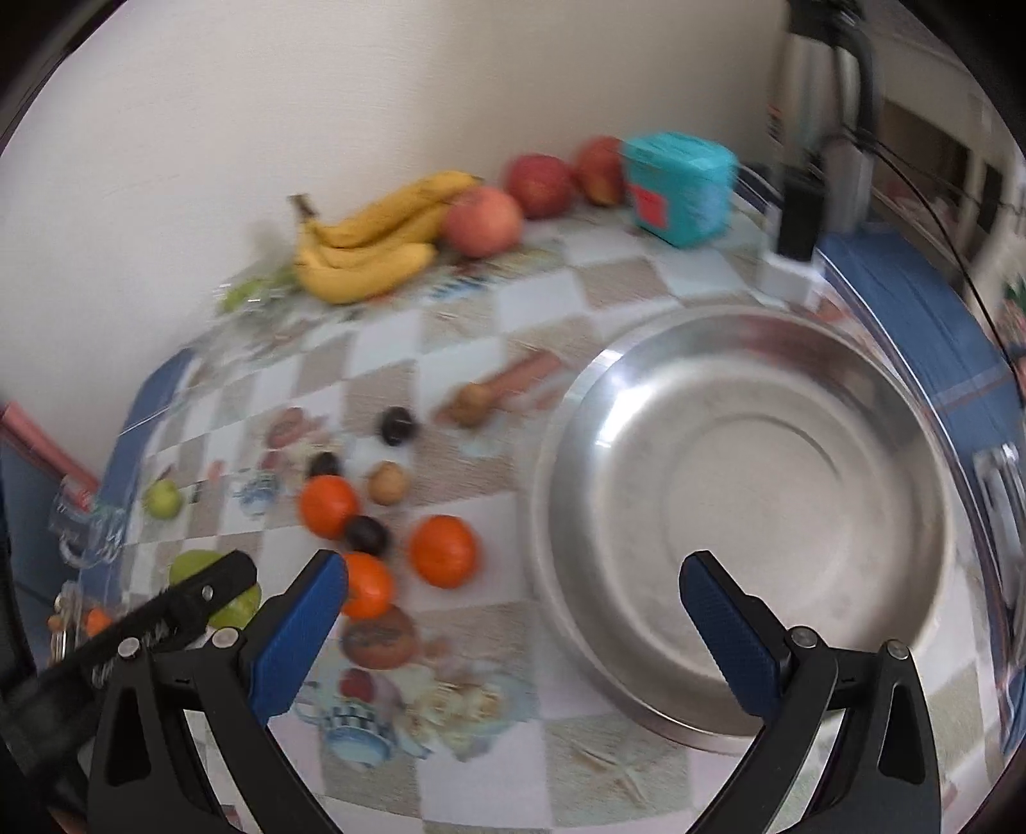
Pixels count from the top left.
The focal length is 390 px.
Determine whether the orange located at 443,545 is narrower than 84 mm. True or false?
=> True
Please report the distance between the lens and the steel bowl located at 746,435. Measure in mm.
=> 193 mm
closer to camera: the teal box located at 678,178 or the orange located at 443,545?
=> The orange
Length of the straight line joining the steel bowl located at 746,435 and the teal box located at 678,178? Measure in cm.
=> 20.0 cm
